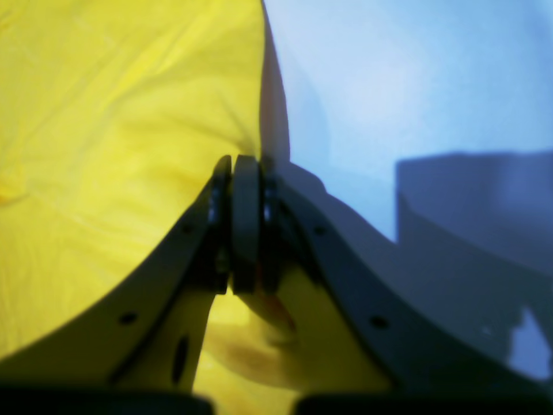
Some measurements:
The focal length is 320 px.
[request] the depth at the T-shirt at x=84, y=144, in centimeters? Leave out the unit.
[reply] 16.0
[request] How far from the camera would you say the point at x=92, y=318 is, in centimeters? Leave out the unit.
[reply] 5.5
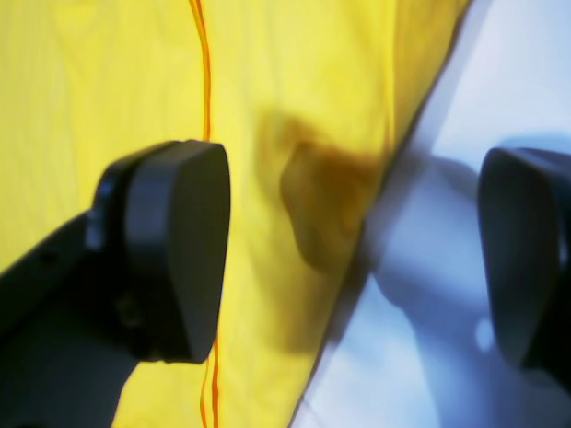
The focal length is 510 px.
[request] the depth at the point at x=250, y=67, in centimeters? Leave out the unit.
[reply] 17.6
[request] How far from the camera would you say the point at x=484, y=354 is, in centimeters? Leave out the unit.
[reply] 12.2
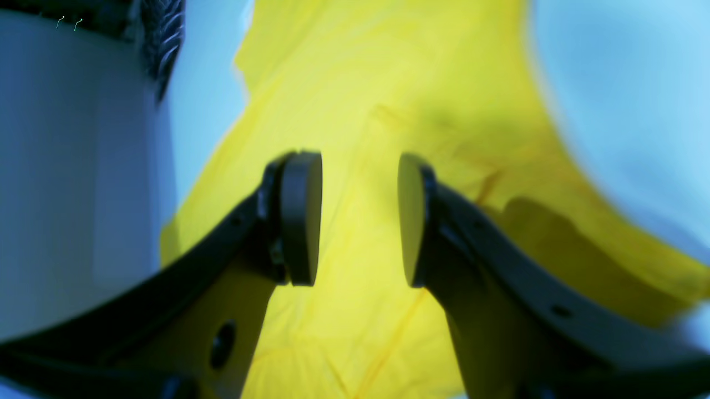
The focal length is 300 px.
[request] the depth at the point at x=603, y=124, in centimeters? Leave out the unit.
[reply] 15.8
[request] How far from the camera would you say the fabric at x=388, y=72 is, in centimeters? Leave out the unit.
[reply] 26.8
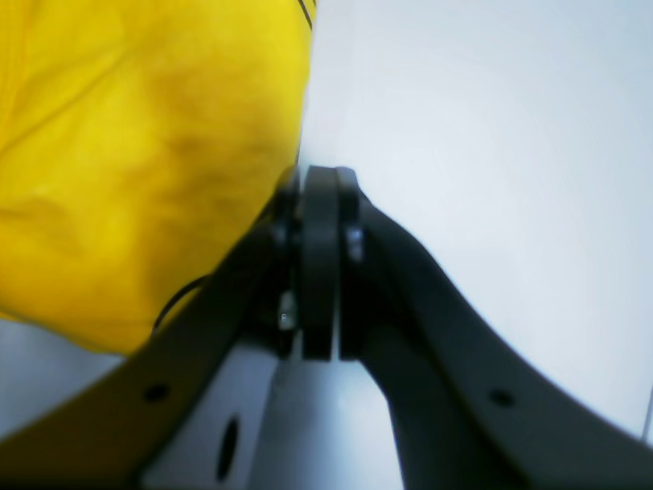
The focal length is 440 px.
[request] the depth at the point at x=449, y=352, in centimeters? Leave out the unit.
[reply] 6.5
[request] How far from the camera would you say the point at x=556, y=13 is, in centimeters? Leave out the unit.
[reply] 18.6
